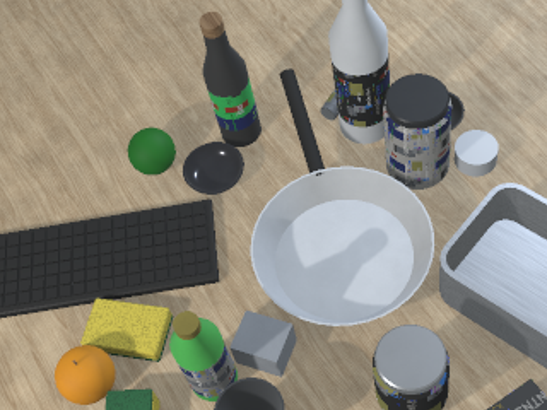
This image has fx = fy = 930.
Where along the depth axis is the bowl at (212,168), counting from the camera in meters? Around 1.35m
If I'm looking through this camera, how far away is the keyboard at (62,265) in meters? Around 1.28m
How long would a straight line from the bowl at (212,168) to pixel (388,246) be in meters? Around 0.29m
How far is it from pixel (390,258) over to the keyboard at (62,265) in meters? Around 0.45m
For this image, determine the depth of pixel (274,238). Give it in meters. Around 1.26m
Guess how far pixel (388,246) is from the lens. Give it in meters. Around 1.24m
